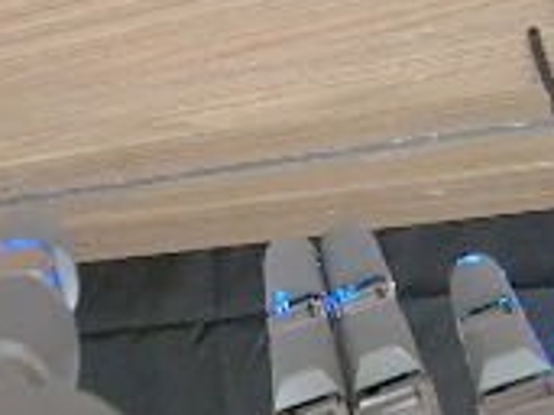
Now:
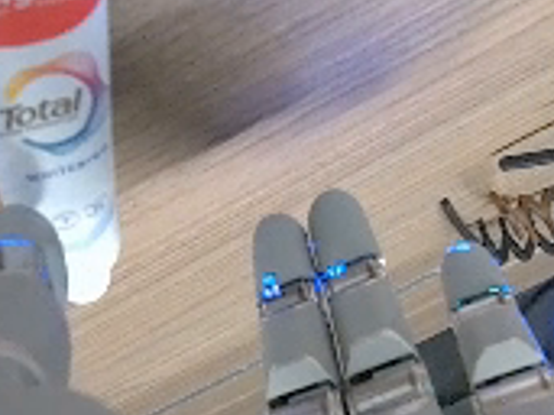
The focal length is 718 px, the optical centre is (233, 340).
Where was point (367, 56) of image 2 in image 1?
out of view
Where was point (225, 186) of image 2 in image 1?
out of view
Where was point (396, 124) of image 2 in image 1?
out of view
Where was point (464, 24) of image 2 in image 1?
out of view
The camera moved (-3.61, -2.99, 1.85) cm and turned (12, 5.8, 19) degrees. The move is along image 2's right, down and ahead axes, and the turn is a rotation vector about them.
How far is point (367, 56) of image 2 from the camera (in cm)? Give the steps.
Same point in image 1: out of view, so can't triangulate
Depth ≈ 19.6 cm
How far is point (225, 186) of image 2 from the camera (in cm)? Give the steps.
Same point in image 1: out of view, so can't triangulate
Depth ≈ 23.0 cm
